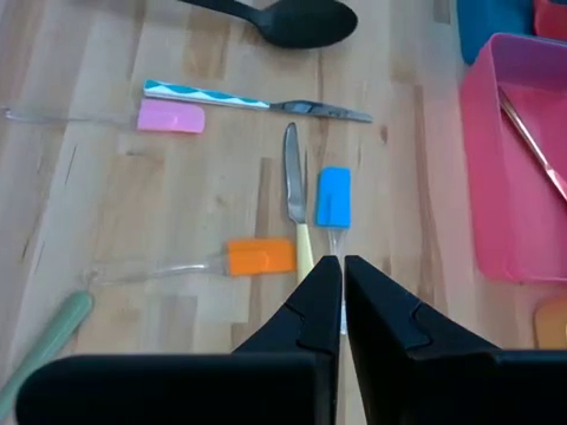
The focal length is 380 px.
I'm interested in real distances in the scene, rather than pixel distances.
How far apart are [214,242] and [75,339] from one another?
130mm

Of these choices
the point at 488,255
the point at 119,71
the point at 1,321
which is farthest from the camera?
the point at 119,71

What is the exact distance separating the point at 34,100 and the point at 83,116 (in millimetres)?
43

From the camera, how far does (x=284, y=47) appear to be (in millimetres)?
400

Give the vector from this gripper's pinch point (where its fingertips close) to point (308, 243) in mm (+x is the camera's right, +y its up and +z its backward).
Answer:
(5, -11, -243)

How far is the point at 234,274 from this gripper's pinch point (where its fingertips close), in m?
0.238

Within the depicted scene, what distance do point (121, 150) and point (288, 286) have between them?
0.195 m

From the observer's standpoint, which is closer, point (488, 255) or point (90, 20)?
point (488, 255)

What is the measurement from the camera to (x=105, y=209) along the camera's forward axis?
0.342 meters

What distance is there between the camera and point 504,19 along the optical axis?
0.466m

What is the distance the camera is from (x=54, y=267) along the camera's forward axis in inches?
12.75

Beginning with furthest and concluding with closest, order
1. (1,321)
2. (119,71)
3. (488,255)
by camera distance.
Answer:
(119,71), (488,255), (1,321)

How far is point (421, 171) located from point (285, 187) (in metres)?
0.146

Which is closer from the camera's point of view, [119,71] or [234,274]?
[234,274]

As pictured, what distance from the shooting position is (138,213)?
34.5 centimetres

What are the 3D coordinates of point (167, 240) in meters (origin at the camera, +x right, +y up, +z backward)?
(-0.100, -0.024, -0.341)

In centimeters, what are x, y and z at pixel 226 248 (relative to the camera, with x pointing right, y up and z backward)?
(-5.0, -3.2, -34.6)

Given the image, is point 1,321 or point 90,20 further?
point 90,20

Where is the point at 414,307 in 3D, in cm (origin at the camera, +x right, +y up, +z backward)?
(2.5, -1.8, -7.2)

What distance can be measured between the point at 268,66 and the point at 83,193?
21.7 centimetres

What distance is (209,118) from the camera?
37.8 centimetres

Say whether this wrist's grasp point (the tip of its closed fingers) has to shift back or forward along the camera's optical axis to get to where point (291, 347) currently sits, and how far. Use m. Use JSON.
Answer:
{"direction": "back", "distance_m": 0.048}

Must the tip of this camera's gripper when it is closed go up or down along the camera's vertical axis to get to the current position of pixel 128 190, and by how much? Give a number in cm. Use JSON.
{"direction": "up", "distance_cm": 3.7}

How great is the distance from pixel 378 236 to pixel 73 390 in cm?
35.0

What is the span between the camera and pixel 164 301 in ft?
1.074

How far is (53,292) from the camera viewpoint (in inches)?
12.54

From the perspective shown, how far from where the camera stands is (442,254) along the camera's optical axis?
0.370 metres
